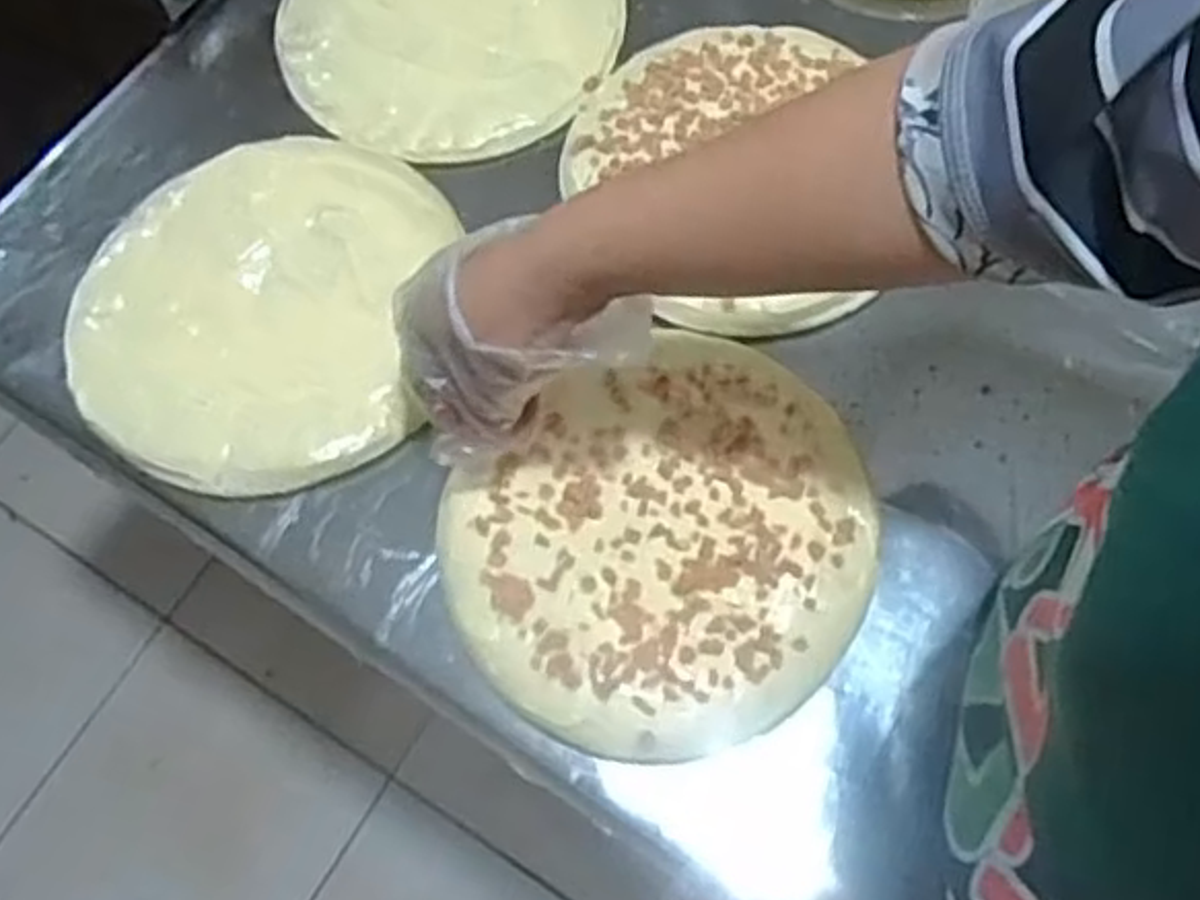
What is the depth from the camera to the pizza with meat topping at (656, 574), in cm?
55.2
